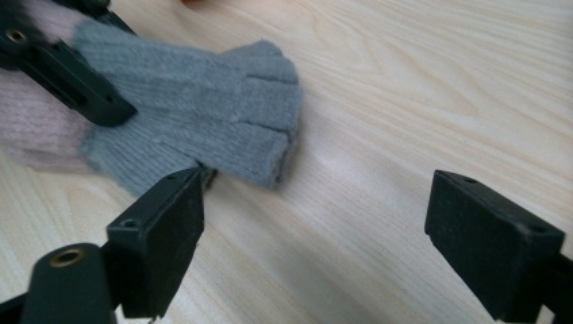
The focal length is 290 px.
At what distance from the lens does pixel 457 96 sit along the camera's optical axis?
0.531ft

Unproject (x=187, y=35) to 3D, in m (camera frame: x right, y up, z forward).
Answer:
(-0.070, 0.089, 0.207)

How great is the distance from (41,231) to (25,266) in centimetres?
1.7

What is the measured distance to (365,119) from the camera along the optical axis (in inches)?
6.35

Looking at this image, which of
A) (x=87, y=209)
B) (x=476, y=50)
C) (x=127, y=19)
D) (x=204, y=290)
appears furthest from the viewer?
(x=127, y=19)

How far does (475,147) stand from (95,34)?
189mm

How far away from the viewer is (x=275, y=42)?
0.640 ft

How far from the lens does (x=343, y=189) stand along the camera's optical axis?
14.4 centimetres

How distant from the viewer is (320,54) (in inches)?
7.33

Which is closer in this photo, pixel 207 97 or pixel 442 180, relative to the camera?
pixel 442 180

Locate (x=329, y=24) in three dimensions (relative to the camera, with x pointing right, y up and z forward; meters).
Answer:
(0.029, 0.092, 0.198)

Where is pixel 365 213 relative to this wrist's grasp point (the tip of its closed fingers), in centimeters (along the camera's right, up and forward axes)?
(2.8, -1.8, 2.6)

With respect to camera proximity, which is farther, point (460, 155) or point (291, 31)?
point (291, 31)

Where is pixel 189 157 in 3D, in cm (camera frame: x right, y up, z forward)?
(-4.6, 0.2, 14.0)

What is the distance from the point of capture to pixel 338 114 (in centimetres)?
16.5

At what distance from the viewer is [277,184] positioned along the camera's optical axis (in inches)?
5.84

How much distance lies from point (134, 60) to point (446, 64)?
6.66 inches

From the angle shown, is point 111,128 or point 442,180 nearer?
point 442,180

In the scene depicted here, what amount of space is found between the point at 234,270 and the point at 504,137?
14.9 centimetres

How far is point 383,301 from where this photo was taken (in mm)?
121

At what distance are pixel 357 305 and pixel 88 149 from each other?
14.6 centimetres

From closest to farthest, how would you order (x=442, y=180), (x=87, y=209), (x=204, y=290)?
(x=442, y=180), (x=204, y=290), (x=87, y=209)

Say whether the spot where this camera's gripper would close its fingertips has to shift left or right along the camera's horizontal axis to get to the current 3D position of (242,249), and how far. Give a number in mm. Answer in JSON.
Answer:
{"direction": "left", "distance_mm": 29}

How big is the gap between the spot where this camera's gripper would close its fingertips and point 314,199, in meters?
0.034

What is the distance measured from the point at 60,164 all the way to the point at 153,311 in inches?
5.34

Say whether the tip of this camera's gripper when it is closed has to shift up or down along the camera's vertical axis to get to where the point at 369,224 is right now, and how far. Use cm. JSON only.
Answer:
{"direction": "down", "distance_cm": 2.3}

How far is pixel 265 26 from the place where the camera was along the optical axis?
0.203 meters
